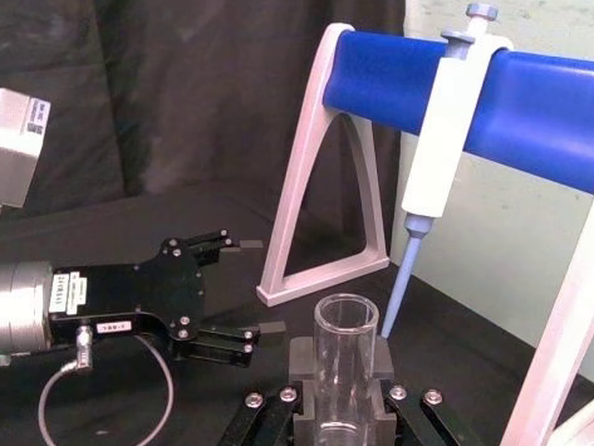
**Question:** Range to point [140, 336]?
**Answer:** approximately 0.347 m

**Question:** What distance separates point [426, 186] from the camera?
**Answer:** approximately 0.322 m

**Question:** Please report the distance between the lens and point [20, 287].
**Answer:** approximately 0.302 m

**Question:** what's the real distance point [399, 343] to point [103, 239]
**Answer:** approximately 0.397 m

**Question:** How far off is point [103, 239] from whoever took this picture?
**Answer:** approximately 0.643 m

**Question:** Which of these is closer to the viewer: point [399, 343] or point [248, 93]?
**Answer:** point [399, 343]

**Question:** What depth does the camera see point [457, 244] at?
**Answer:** approximately 0.899 m

